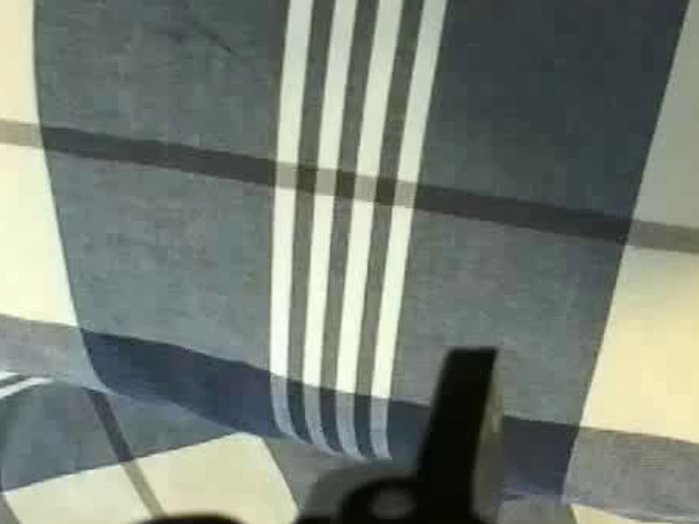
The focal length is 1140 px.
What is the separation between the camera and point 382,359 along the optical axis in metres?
0.347

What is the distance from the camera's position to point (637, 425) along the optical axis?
13.90 inches

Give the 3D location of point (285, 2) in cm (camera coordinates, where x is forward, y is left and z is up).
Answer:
(29.4, 1.5, 6.5)

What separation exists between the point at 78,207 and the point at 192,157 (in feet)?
0.125

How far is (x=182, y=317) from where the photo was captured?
35.6cm

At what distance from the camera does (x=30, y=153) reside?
1.080ft

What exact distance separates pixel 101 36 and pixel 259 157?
0.159 ft

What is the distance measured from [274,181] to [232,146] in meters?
0.014

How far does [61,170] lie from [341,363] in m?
0.094

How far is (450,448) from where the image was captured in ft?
0.424

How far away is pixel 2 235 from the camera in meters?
0.350

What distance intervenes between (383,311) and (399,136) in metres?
0.056

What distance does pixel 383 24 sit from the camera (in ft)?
0.961

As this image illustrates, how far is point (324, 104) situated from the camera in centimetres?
30.6

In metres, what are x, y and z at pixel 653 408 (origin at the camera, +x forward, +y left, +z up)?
(0.348, -0.094, -0.046)

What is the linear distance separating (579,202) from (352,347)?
0.272 ft

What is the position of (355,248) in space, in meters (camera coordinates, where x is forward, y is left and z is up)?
(0.327, -0.002, 0.004)

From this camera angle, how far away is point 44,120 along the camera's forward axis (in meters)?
0.323
